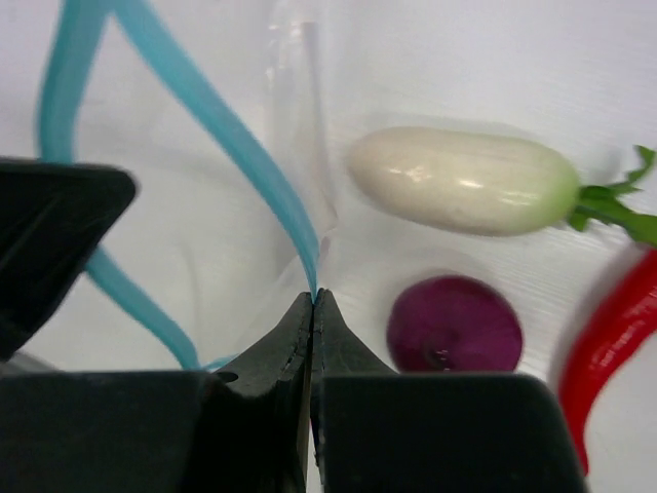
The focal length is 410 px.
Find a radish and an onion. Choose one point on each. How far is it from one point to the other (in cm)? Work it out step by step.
Radish: at (489, 185), depth ≈ 21.4 cm
Onion: at (450, 324), depth ≈ 22.4 cm
Gap in the image plane ≈ 7.7 cm
Depth gap = 22.4 - 21.4 = 1.0 cm
Straight-line distance = sqrt(gap in the image plane^2 + depth gap^2) = sqrt(7.7^2 + 1.0^2) = 7.8 cm
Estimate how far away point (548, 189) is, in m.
0.21
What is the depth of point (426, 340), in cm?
22.7
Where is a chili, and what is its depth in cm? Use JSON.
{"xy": [623, 320], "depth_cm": 23.0}
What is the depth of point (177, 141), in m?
0.31
